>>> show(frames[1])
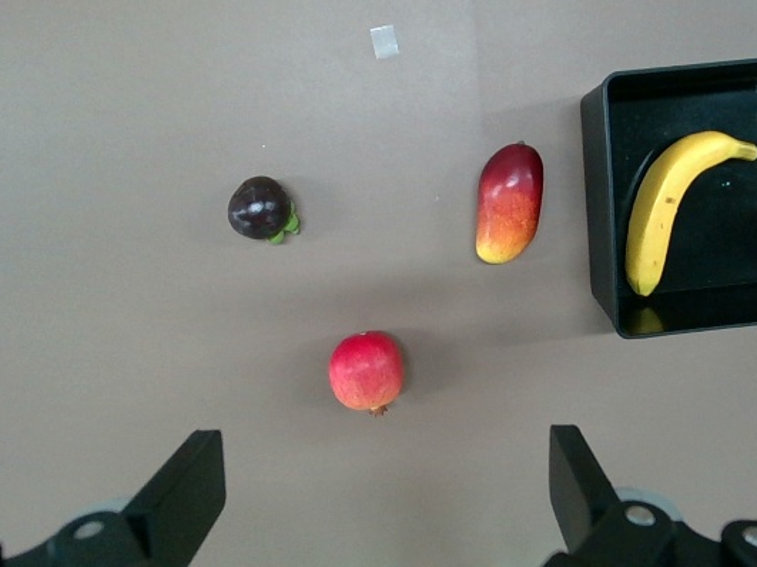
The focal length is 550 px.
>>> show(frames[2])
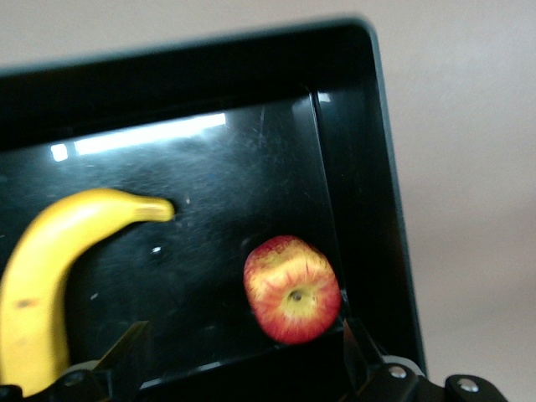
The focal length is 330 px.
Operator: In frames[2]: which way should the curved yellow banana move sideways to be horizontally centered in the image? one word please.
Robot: right
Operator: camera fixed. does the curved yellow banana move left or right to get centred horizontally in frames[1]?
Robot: left
